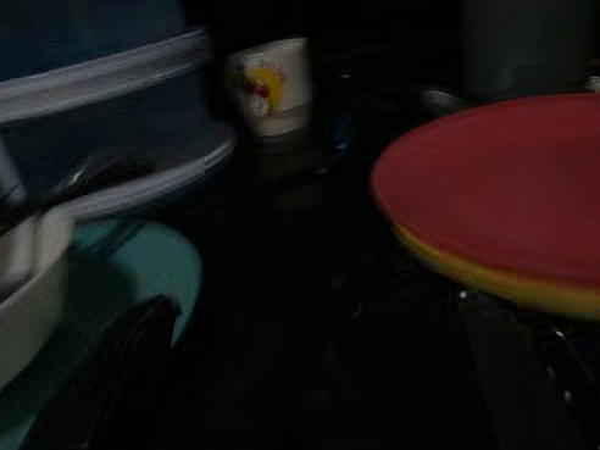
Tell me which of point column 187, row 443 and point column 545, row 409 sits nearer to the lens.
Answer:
point column 545, row 409
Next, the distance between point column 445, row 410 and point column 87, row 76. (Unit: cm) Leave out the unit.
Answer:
32.1
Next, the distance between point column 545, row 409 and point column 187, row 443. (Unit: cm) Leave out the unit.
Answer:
14.4
